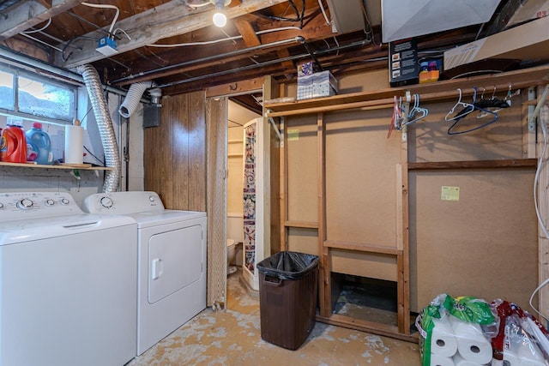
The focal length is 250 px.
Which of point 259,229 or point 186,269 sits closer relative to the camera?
point 186,269

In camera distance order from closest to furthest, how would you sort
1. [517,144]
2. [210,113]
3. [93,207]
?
[517,144] → [93,207] → [210,113]

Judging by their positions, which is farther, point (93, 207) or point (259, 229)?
point (259, 229)

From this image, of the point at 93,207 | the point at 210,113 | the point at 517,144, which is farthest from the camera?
the point at 210,113

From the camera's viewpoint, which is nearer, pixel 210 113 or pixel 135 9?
pixel 135 9

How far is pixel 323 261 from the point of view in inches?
86.5

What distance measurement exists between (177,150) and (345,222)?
186 cm

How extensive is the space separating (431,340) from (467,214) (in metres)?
0.92

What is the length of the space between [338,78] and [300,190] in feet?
3.50

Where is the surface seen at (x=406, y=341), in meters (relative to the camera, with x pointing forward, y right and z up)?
(1.92, 1.01, -1.22)

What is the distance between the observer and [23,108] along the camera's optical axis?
2.03 metres

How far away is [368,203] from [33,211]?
2.53m

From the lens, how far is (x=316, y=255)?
232 cm

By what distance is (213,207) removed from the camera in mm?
2516

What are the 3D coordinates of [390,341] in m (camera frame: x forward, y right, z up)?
(1.93, 0.89, -1.22)

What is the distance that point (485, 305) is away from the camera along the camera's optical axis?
5.18 ft

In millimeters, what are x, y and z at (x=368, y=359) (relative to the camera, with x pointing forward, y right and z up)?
(1738, 651, -1225)

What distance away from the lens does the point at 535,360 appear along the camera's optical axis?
1.33 metres

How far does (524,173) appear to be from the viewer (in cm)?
173

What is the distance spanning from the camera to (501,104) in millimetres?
1510

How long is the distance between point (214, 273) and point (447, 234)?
2.08 m

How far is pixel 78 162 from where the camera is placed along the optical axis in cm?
204

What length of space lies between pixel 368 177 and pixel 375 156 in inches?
7.4
